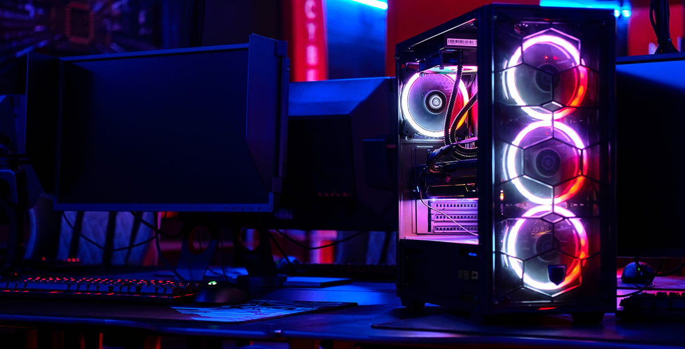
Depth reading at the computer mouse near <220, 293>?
1.75 m from the camera.

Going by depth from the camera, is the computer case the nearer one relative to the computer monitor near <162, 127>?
Yes

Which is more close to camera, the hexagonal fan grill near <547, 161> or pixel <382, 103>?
Going with the hexagonal fan grill near <547, 161>.

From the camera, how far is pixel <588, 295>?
Its depth is about 1.53 m.

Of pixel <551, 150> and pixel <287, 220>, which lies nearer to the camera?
pixel <551, 150>

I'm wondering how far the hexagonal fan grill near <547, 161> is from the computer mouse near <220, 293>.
The distance is about 0.58 m.

